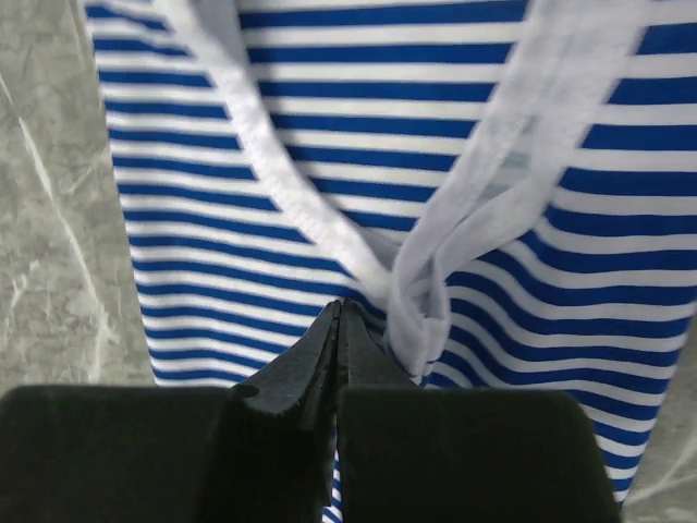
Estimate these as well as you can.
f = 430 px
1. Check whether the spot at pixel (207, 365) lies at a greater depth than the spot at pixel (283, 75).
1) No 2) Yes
2
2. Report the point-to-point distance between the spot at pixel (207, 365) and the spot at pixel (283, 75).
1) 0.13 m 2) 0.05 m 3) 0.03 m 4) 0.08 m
1
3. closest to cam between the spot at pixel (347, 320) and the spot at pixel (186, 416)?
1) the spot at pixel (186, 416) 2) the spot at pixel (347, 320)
1
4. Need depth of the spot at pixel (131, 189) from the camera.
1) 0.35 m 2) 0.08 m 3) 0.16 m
3
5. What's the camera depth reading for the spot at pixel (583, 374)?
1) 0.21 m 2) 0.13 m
2
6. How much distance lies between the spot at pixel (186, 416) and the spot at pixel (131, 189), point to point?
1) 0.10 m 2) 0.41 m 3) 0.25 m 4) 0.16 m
4
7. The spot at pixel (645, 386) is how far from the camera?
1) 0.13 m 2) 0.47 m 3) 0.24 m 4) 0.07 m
1
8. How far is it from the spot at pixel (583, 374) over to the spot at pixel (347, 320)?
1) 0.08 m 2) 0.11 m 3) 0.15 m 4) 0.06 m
1
